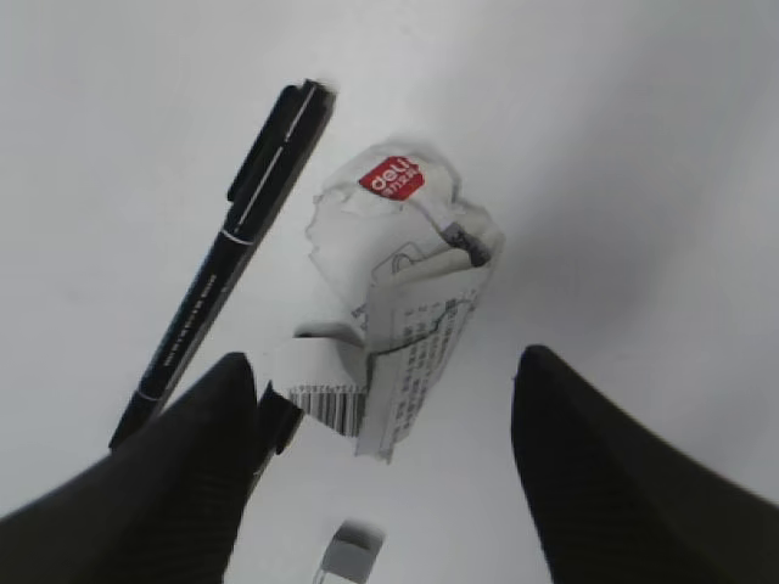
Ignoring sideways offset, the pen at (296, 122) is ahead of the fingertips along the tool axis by 6.6 centimetres.
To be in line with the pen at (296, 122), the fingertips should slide 2.3 centimetres left.
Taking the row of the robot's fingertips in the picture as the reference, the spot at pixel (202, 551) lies below it.
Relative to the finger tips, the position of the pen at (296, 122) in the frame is higher.
